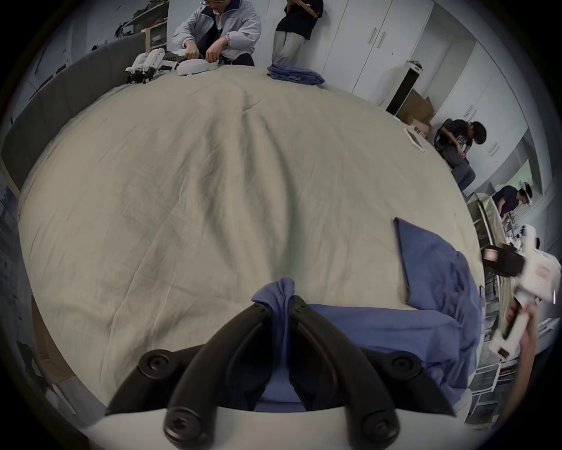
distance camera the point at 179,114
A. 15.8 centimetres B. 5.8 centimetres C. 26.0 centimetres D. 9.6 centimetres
C
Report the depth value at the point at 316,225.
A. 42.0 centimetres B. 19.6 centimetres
B
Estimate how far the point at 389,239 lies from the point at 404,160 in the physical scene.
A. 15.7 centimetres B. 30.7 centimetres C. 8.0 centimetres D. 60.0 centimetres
B
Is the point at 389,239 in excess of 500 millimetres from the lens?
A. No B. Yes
A
